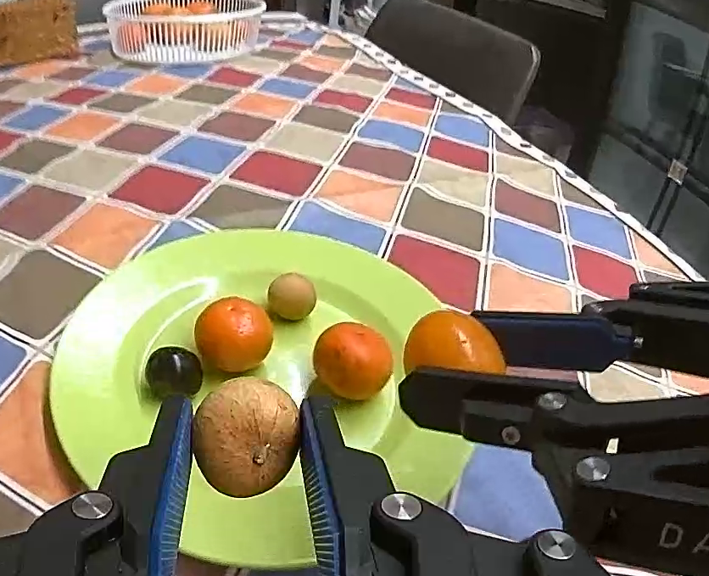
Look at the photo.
distance the green plate @ (116, 371) to the brown box @ (2, 33):
691 mm
the green plate @ (116, 371) distance from viewpoint:
238 mm
farther from lens, the dark plum @ (173, 372) or the brown box @ (2, 33):
the brown box
distance from camera to the small tan fruit @ (292, 296):
288 mm
camera-to-white basket @ (184, 27) distance:
648 mm
distance from camera to the brown round fruit @ (245, 436):
105 mm
